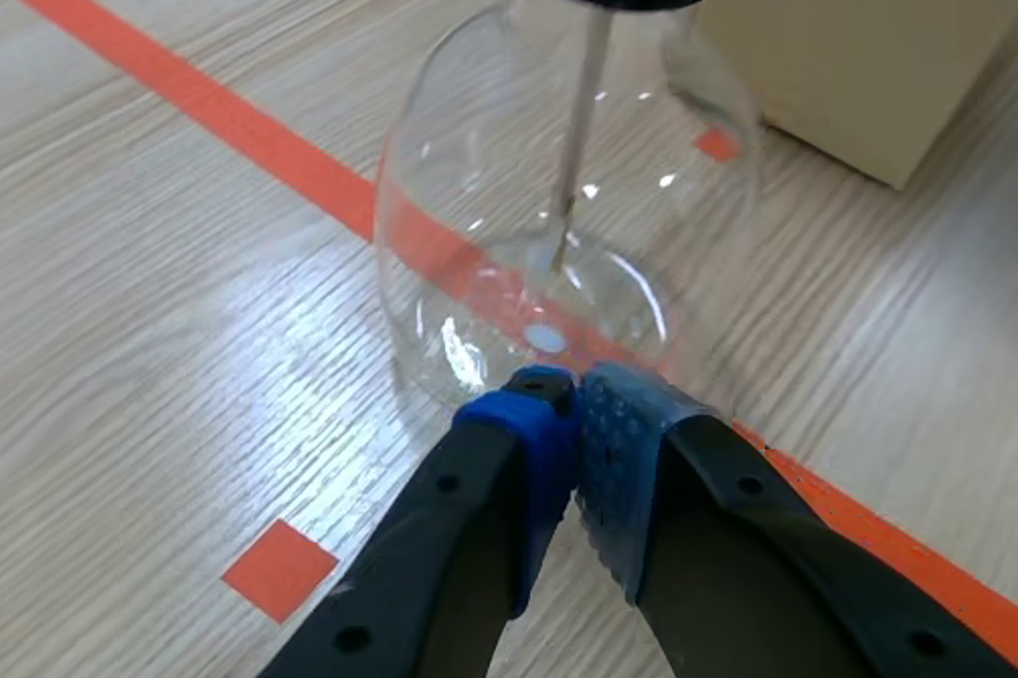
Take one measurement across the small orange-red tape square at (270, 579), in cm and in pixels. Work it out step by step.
Physical size ≈ 2.0 cm
Edges: (250, 602), (307, 539)
Size in pixels = √((307 - 250)² + (602 - 539)²) = 85 px
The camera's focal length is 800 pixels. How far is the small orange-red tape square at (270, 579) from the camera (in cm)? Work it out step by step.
Distance from the camera = focal length × physical size / size in pixels = 800 × 2.0 / 85 = 18.8 cm
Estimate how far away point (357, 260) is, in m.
0.251
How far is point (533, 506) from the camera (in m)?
0.112
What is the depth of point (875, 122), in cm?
27.4
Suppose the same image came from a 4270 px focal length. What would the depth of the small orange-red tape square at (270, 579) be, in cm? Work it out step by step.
Distance from the camera = focal length × physical size / size in pixels = 4270 × 2.0 / 85 = 100.5 cm
